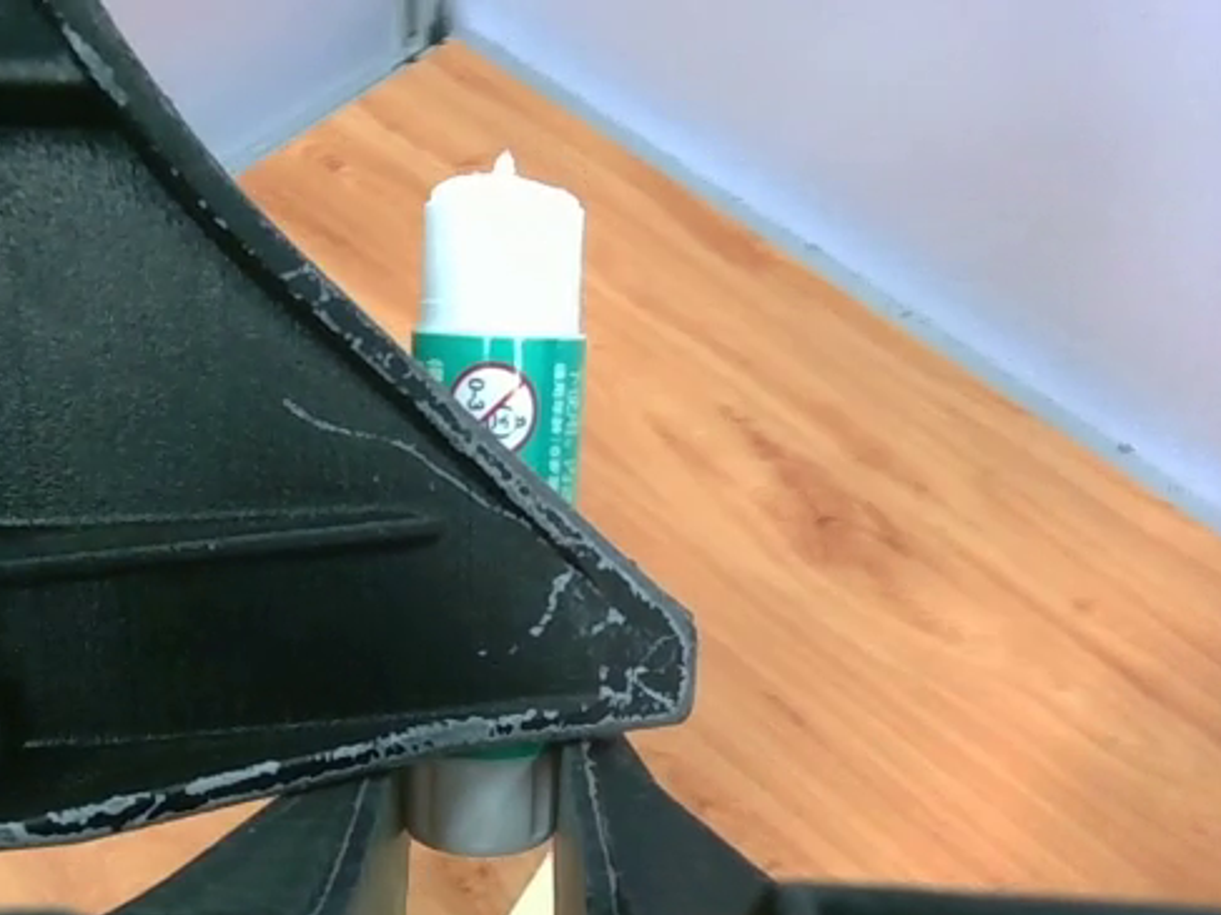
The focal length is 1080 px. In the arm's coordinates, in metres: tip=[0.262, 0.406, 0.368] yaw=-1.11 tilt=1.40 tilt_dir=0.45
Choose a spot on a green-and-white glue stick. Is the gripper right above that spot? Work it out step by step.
Green-and-white glue stick: at (497, 339)
Spot straight below the gripper: (432, 725)
Error right in the picture: about 0.005 m
Error up in the picture: about 0.021 m
Picture right, in the arm's axes = (cos(yaw), sin(yaw)) = (cos(-1.11), sin(-1.11)) = (0.445, -0.896)
Picture up, in the arm's axes = (-sin(yaw), cos(yaw)) = (0.896, 0.445)
Move = error right * picture right + error up * picture up = 0.005 * (0.445, -0.896) + 0.021 * (0.896, 0.445) = (0.021, 0.005) m
New position = tip + move = (0.262, 0.406) + (0.021, 0.005) = (0.283, 0.411) m
Length of the move = sqrt(0.021^2 + 0.005^2) = 0.022 m
Lined up (within 0.02 m)? 0.022 >= 0.02, so no
